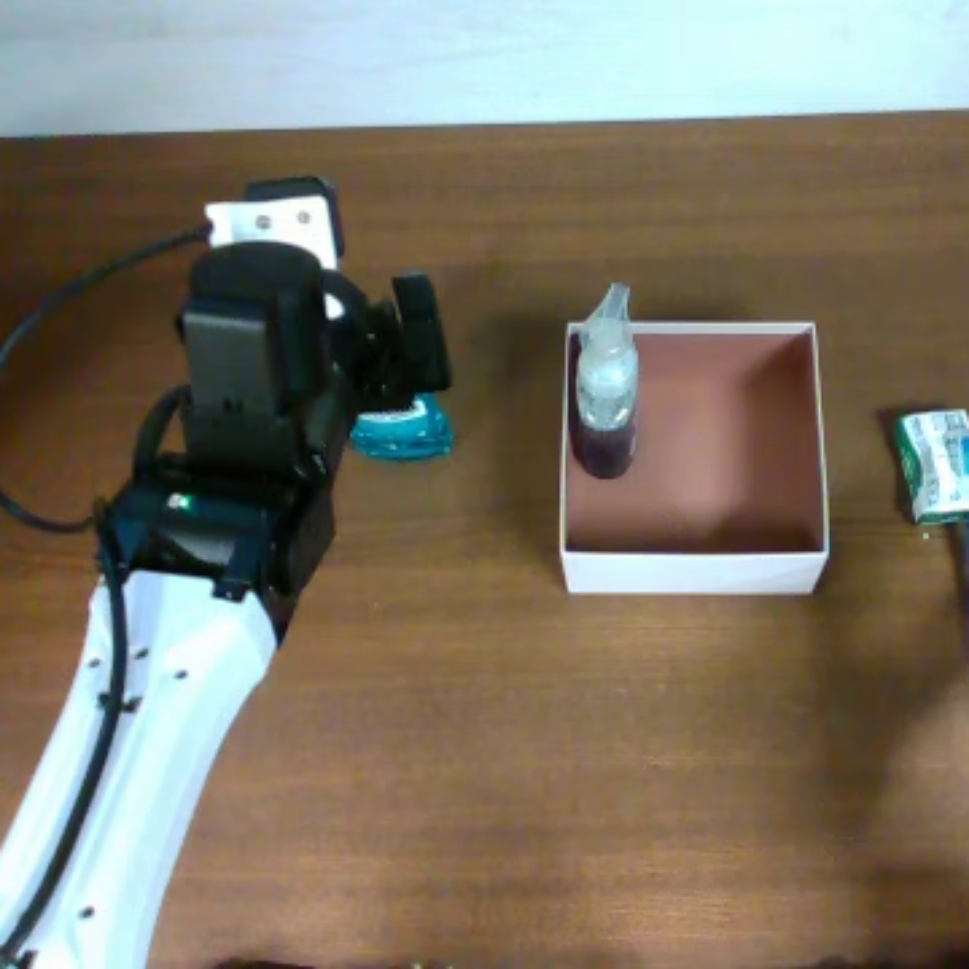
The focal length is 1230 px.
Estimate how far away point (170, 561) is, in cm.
50.3
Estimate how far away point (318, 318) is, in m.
0.56
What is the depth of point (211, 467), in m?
0.56
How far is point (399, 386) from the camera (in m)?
0.68
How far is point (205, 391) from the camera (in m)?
0.54
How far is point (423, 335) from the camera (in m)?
0.69
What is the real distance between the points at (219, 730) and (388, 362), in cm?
24.3
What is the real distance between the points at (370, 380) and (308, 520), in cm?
15.6
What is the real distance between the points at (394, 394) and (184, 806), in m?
0.28
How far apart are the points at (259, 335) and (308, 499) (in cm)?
7.5
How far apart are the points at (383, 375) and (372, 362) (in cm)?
1.0
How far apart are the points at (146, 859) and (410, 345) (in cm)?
32.8
